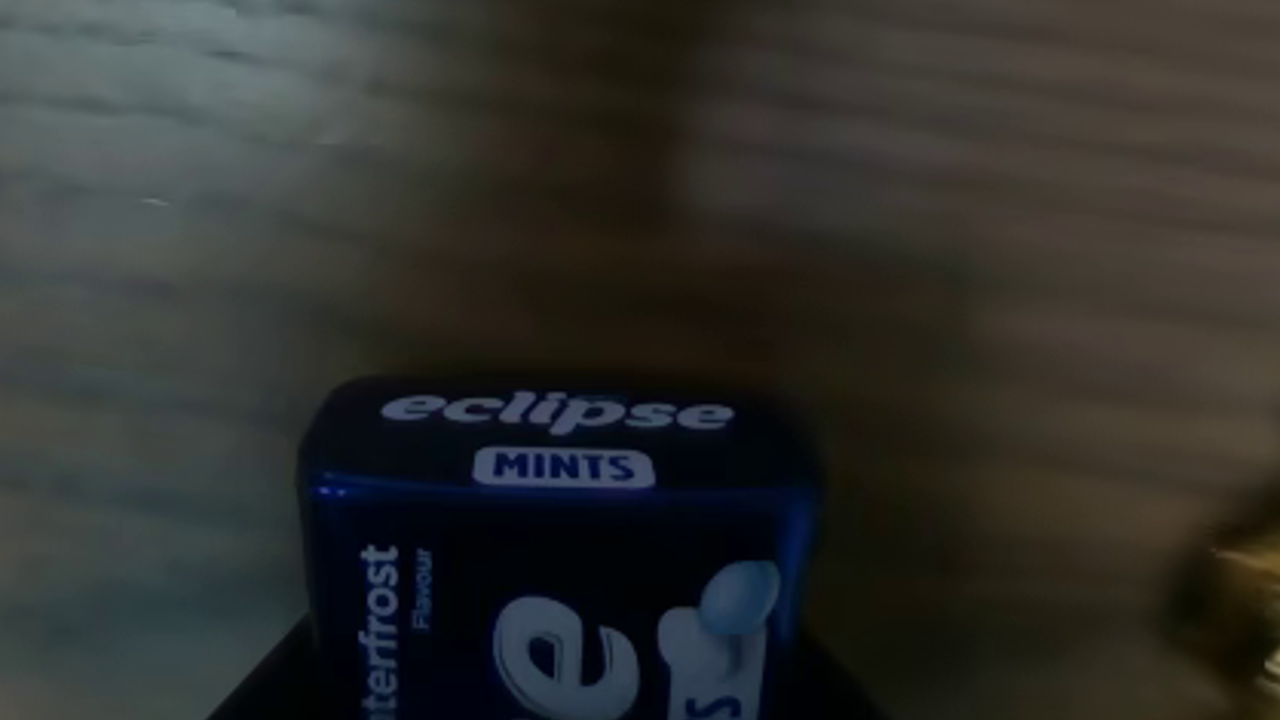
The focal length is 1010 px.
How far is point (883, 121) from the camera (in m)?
0.095
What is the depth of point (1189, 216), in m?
0.099
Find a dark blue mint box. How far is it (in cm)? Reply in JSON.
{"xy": [561, 522], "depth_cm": 6.9}
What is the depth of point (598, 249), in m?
0.097
